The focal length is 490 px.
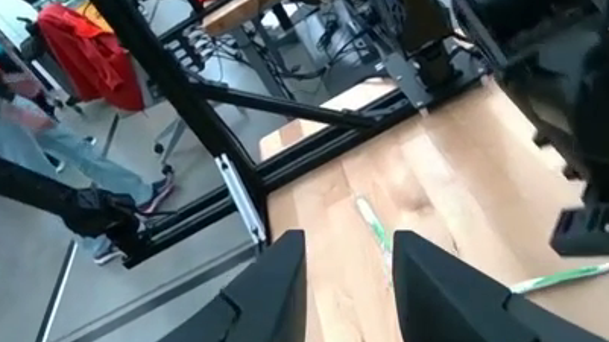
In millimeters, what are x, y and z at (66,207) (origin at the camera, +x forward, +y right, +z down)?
(786, -380, 58)

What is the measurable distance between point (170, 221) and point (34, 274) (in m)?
2.617

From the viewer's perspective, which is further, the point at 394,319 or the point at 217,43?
the point at 217,43

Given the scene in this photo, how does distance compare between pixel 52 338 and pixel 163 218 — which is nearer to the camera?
pixel 163 218

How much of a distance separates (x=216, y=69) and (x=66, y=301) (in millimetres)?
1537

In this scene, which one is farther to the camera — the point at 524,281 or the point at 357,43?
the point at 357,43

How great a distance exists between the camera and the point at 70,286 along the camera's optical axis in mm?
2722

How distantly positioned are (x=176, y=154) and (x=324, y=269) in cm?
263.1

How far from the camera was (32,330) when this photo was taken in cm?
256.9

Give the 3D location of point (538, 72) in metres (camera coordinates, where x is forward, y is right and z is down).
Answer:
(0.316, 0.152, -0.064)

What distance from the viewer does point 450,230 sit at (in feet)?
1.951

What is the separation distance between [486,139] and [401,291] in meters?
0.626

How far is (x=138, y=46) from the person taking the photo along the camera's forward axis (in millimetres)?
679

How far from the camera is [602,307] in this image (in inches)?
17.41

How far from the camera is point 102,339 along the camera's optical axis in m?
2.233

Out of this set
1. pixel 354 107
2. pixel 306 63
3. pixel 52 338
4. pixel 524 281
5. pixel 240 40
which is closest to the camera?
pixel 524 281

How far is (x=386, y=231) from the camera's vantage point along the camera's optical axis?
25.36 inches

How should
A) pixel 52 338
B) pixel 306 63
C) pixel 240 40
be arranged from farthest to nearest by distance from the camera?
pixel 306 63, pixel 52 338, pixel 240 40

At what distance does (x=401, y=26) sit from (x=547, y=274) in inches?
16.11

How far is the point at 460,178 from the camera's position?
64.7 centimetres

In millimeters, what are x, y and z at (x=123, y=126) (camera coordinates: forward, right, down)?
(3992, -1463, -360)

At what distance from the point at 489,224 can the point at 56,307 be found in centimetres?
265.5

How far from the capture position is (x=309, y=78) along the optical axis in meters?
2.576
